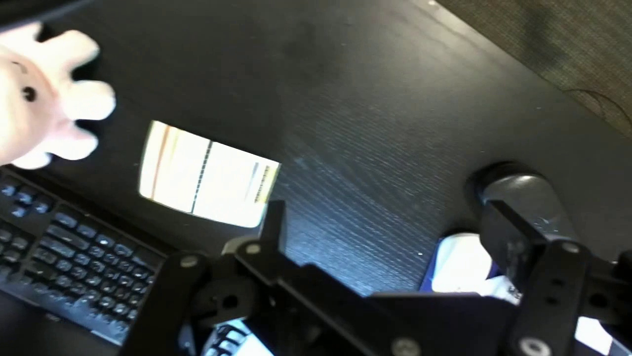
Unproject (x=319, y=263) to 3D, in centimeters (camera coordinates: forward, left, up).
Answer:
(49.1, -0.2, -11.4)

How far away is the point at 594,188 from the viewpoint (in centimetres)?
44.9

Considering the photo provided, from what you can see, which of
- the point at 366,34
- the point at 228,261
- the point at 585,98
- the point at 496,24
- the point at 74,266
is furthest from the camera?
the point at 585,98

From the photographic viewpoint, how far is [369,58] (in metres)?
0.39

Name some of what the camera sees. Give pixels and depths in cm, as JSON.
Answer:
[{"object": "striped card", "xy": [207, 172], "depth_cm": 42.8}, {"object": "plush", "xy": [44, 104], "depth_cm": 34.6}]

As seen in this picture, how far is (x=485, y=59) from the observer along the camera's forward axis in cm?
38.8

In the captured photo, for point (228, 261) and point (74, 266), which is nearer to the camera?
point (228, 261)

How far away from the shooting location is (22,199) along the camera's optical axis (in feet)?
1.37

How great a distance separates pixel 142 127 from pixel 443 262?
40.2cm

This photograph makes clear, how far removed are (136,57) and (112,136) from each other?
0.10 m

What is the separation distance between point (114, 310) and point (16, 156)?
232 millimetres

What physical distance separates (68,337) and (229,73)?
18.31 inches

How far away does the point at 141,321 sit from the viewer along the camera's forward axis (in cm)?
8.5

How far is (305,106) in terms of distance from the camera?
40.6 centimetres

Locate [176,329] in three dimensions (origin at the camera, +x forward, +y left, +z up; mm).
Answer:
(82, 32, -34)

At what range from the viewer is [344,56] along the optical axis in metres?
0.39

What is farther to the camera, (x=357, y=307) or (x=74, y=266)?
(x=74, y=266)

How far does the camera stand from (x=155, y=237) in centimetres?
47.0
